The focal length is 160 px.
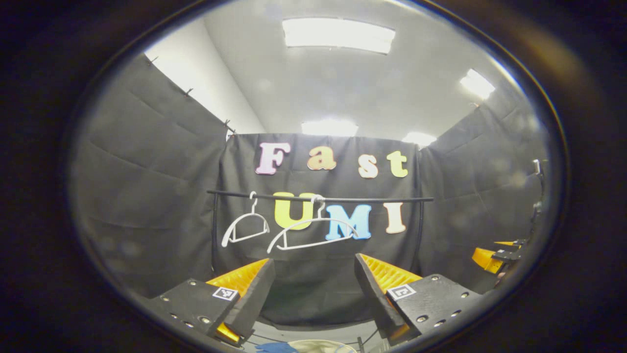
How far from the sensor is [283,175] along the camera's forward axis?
3.965ft

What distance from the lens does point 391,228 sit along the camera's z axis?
939mm

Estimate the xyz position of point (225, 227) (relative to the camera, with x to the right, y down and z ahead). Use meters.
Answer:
(-0.680, 0.430, 1.026)

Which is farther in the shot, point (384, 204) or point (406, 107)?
point (406, 107)

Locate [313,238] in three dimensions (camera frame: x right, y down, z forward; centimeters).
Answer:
(0.4, 46.0, 99.7)

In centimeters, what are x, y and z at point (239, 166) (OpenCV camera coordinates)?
(-62.7, -12.2, 124.0)

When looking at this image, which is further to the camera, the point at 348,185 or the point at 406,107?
the point at 406,107

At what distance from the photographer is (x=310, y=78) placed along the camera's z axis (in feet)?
6.294

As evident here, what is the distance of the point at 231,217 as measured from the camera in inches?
41.62

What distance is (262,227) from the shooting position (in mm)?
1039

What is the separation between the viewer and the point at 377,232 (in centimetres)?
95.3

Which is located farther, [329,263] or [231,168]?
[231,168]

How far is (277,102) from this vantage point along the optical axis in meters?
2.495

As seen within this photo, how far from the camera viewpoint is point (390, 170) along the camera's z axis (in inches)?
43.09

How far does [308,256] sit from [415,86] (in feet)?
9.337

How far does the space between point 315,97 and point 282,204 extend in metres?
2.172

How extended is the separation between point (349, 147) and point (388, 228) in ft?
2.514

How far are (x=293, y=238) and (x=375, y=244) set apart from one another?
56.9 cm

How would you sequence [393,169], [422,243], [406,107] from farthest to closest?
[406,107] → [393,169] → [422,243]

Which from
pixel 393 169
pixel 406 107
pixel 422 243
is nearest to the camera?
pixel 422 243

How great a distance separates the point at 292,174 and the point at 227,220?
2.178 feet

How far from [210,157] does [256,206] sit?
687 millimetres

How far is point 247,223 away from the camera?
3.441ft
